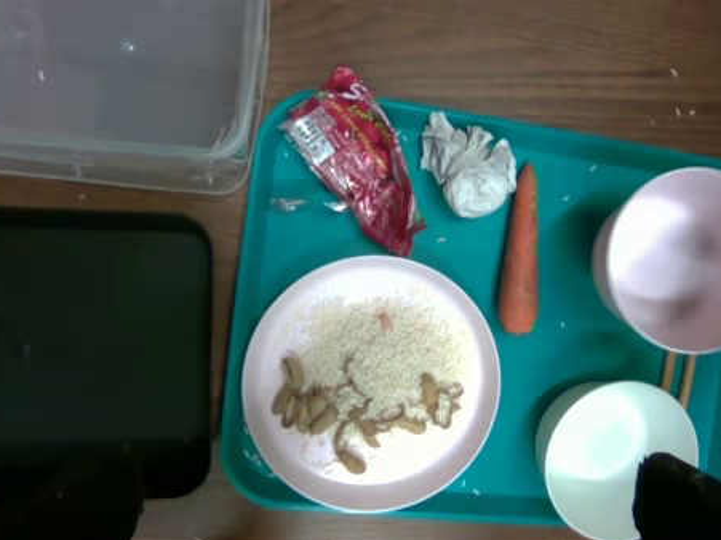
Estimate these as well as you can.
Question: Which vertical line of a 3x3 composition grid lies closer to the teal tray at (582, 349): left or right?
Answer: Right

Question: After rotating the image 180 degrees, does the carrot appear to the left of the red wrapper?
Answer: Yes

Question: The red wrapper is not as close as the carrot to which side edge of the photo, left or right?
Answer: Right

